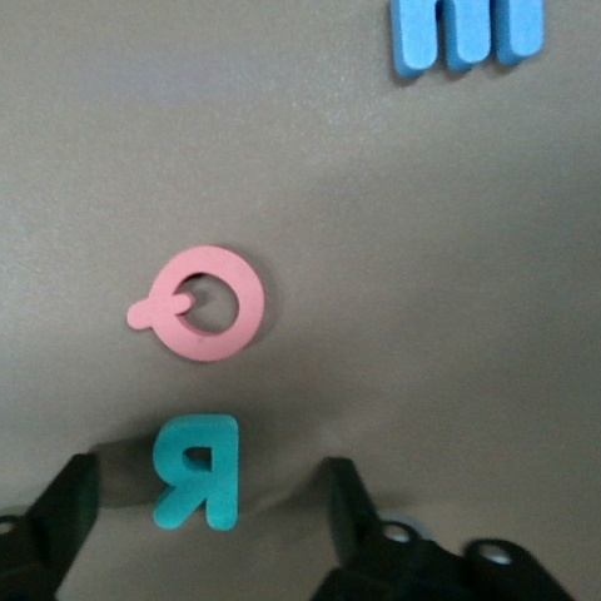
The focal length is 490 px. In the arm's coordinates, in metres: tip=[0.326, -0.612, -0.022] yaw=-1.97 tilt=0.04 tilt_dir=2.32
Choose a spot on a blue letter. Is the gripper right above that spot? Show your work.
Blue letter: pixel (195, 482)
Spot straight below the gripper: (212, 489)
Error right in the picture ≈ -0.002 m
Error up in the picture ≈ 0.013 m
Picture right, in the arm's axes = (cos(yaw), sin(yaw)) = (cos(-1.97), sin(-1.97)) = (-0.389, -0.921)
Picture up, in the arm's axes = (-sin(yaw), cos(yaw)) = (0.921, -0.389)
Move = error right × picture right + error up × picture up = -0.002 × (-0.389, -0.921) + 0.013 × (0.921, -0.389) = (0.013, -0.003) m
New position = tip + move = (0.326, -0.612) + (0.013, -0.003) = (0.339, -0.615) m
Distance to move = √(0.013² + (-0.003)²) = 0.013 m
Lined up (within 0.02 m)? 0.013 < 0.02, so yes
